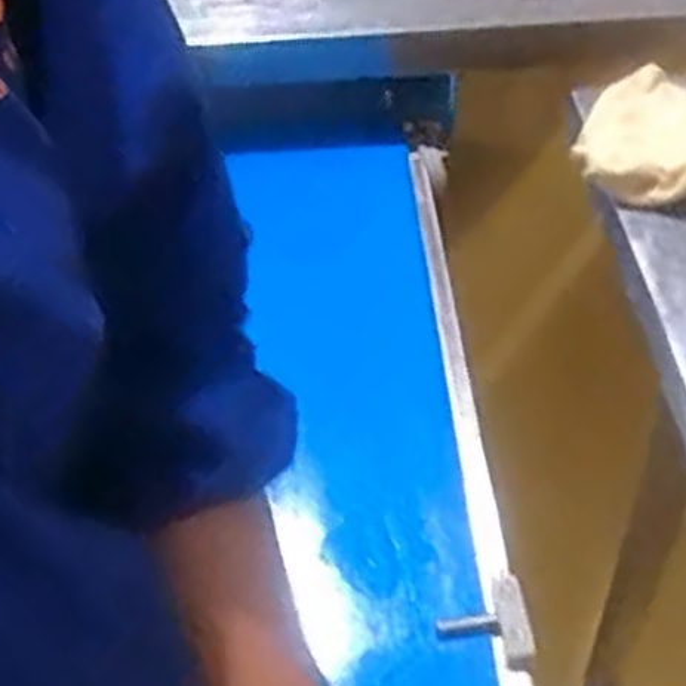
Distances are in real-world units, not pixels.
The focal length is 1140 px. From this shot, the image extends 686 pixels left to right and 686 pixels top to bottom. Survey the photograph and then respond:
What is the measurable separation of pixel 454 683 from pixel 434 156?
1.341ft

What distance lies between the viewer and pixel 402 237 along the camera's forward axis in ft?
2.719

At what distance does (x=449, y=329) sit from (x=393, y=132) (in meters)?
0.189

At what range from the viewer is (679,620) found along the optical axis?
1.236m

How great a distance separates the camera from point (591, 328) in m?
1.386

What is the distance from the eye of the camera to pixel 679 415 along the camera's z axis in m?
0.541

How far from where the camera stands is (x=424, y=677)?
0.656m

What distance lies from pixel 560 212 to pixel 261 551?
1.022m

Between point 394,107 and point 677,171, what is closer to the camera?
point 677,171

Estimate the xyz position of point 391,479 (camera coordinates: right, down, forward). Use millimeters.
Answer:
(30, 84, 717)

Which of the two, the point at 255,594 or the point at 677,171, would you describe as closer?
the point at 255,594

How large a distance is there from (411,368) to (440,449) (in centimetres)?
6.6

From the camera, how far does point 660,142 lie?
0.607m

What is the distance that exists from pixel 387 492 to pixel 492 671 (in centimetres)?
12.4

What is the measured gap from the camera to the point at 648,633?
1.233 metres

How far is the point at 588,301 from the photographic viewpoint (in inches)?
54.78

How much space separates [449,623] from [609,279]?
31.29 inches

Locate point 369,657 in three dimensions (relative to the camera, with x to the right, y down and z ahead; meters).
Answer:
(0.015, 0.179, 0.666)

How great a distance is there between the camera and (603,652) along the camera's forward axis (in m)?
1.246

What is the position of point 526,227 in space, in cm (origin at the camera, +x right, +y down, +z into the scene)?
(23.3, -14.6, 144.0)

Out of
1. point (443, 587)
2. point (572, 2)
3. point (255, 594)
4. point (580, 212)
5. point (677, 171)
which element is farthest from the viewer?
point (580, 212)

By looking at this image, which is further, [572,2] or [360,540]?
[572,2]

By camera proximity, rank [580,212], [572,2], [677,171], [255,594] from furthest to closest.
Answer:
[580,212]
[572,2]
[677,171]
[255,594]
